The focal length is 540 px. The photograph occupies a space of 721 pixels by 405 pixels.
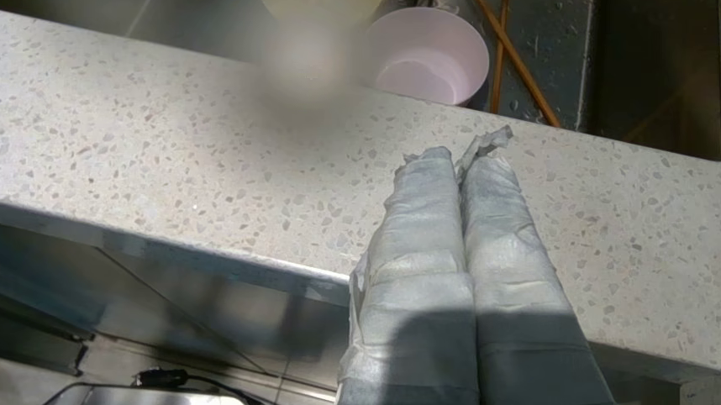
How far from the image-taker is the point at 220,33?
575 mm

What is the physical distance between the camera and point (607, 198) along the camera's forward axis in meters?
0.231

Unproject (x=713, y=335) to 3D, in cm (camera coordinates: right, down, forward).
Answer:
(13.9, 5.3, 20.3)

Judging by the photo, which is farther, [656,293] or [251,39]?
[251,39]

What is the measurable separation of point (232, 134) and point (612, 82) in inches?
13.96

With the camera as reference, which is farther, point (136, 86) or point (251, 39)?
point (251, 39)

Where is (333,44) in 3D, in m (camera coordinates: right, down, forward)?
(-0.026, -0.156, 0.536)

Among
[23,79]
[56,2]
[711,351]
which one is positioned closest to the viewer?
[711,351]

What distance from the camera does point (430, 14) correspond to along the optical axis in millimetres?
513

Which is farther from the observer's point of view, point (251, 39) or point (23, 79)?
point (251, 39)

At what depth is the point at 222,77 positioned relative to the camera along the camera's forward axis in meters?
0.271

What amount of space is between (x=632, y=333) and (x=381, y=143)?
133 mm

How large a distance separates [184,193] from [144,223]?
2.1 centimetres

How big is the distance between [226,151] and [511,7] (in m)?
0.424

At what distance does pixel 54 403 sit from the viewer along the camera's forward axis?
2.597 feet

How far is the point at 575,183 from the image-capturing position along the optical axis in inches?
9.27

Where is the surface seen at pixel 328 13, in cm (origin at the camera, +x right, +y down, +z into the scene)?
(-3.0, -18.5, 53.2)

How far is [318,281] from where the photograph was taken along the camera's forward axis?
0.748 feet

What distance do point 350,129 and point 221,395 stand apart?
0.640 metres

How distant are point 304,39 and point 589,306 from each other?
40.7cm

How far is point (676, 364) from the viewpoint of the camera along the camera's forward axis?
203 mm

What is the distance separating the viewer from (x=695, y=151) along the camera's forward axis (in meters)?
0.279

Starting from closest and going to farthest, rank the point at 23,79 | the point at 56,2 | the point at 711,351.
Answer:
the point at 711,351, the point at 23,79, the point at 56,2
